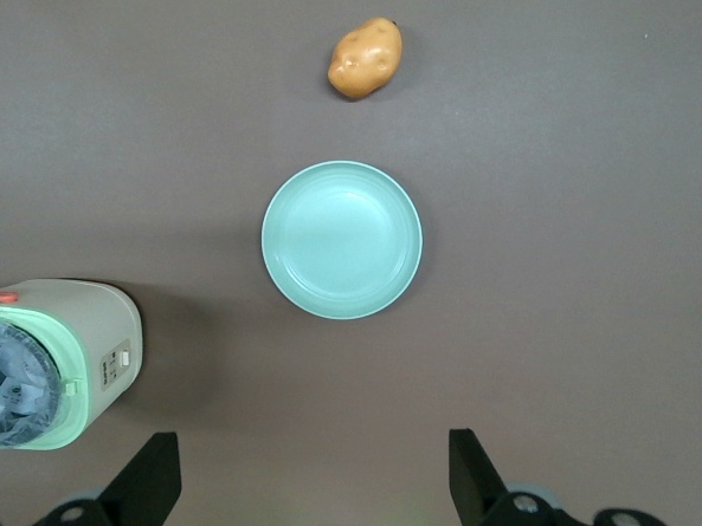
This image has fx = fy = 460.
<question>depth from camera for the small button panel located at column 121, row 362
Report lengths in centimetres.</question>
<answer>55.1</answer>
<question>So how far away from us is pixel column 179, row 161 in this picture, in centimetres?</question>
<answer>57.9</answer>
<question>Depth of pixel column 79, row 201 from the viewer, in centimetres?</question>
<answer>59.5</answer>
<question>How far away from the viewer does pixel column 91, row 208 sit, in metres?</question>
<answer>0.596</answer>
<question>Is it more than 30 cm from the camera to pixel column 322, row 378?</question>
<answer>Yes.</answer>
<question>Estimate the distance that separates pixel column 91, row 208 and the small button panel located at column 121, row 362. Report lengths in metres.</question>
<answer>0.208</answer>
